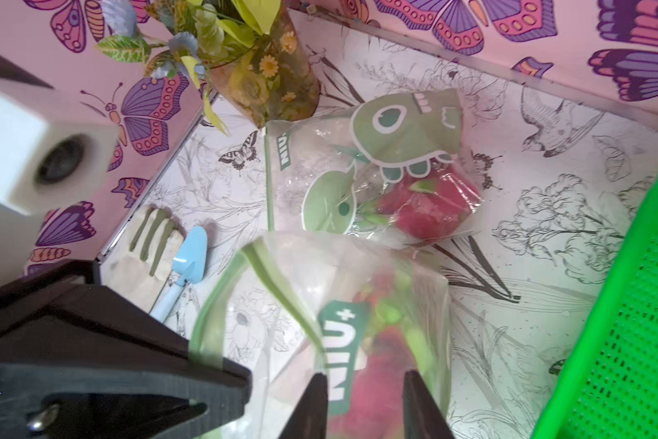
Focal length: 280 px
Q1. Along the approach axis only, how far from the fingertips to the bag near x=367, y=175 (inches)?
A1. 11in

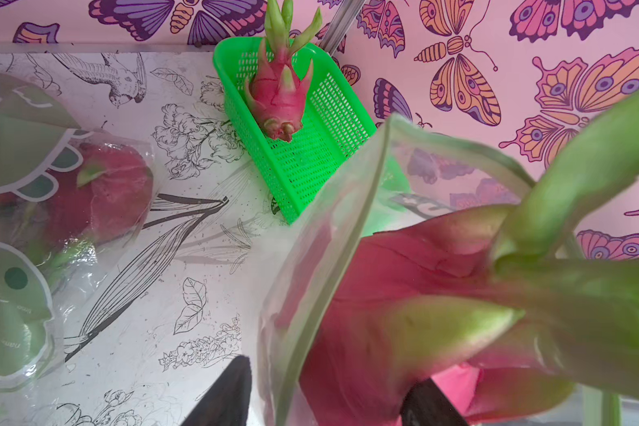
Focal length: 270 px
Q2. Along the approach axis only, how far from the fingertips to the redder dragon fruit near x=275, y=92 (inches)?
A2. 17in

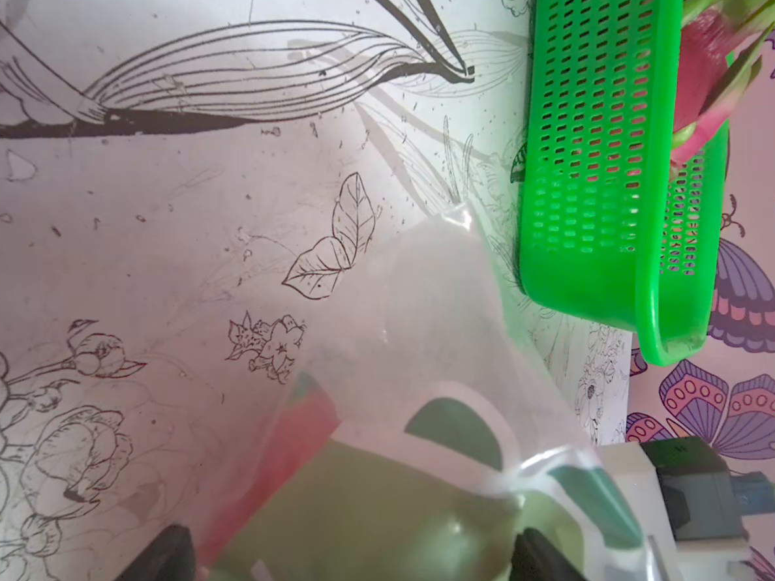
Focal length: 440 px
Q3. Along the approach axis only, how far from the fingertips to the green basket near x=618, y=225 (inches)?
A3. 8in

